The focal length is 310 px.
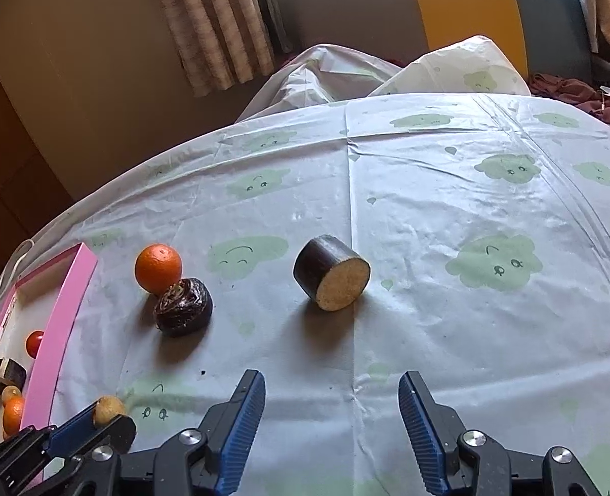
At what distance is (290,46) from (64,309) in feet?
3.422

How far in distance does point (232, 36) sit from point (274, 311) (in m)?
0.978

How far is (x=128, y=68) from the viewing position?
39.69 inches

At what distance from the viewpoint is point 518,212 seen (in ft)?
0.612

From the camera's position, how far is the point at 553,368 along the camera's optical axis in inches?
4.27

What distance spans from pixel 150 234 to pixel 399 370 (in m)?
0.275

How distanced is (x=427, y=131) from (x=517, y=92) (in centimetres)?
32.0

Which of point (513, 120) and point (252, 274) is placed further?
point (513, 120)

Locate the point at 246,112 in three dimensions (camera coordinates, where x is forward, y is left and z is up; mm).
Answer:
(696, 143, 329)

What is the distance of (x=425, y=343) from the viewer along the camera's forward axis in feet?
0.467

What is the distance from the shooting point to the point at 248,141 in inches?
14.98

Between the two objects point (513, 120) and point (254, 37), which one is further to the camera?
point (254, 37)

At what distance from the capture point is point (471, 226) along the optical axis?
0.620ft

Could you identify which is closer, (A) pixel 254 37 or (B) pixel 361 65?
(B) pixel 361 65

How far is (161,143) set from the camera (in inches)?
49.73

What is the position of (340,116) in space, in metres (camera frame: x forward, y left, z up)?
(0.367, -0.042, 0.167)

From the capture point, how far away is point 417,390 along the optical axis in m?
0.093

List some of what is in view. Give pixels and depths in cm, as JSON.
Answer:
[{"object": "brown fruit", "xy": [109, 408], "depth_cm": 14.4}]
